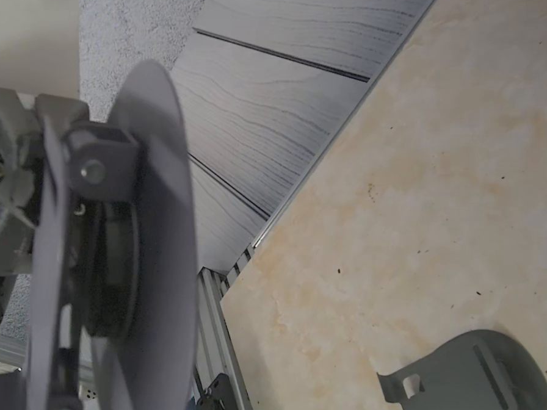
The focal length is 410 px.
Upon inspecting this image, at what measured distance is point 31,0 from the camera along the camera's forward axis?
0.137 metres

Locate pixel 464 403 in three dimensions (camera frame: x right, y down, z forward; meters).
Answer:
(0.123, 0.125, 0.299)

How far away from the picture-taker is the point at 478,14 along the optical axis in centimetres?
46.0

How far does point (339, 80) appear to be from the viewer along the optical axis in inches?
23.44

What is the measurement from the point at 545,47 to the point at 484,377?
25.7 centimetres

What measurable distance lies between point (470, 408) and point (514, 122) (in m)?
0.217

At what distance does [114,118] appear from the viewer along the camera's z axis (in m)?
0.099

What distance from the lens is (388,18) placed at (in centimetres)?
57.9

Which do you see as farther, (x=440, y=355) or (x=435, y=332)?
(x=435, y=332)

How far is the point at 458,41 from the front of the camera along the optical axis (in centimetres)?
46.6

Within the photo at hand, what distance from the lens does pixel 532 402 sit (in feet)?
0.943

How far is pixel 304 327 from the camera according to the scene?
1.502ft

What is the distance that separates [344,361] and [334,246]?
0.119 metres

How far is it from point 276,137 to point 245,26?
0.484 feet

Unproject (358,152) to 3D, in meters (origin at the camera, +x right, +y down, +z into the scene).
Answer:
(0.091, -0.055, 0.509)

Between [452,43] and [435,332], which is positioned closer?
[435,332]

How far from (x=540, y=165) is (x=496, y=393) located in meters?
0.162

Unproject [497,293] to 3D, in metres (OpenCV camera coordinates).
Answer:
(0.157, 0.061, 0.333)

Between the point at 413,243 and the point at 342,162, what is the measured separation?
0.151 metres

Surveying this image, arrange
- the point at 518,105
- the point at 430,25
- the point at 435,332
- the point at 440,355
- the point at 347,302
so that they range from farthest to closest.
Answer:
the point at 430,25
the point at 347,302
the point at 518,105
the point at 435,332
the point at 440,355

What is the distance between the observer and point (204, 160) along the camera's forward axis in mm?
586

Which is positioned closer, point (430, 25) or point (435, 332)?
point (435, 332)

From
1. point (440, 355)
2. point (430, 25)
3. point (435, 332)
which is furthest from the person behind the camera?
point (430, 25)
